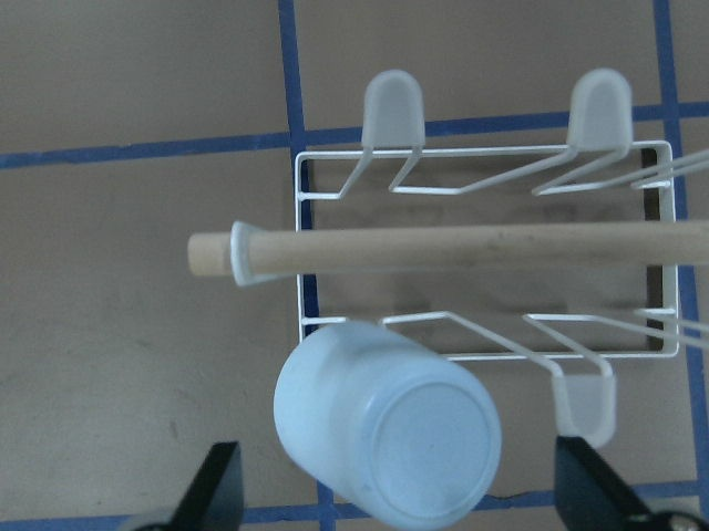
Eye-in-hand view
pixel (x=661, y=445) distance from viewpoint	13 in
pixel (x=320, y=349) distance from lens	9 in
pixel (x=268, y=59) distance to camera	13 in
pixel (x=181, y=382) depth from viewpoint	13 in
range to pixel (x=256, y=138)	13 in
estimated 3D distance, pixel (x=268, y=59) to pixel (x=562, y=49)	7 in
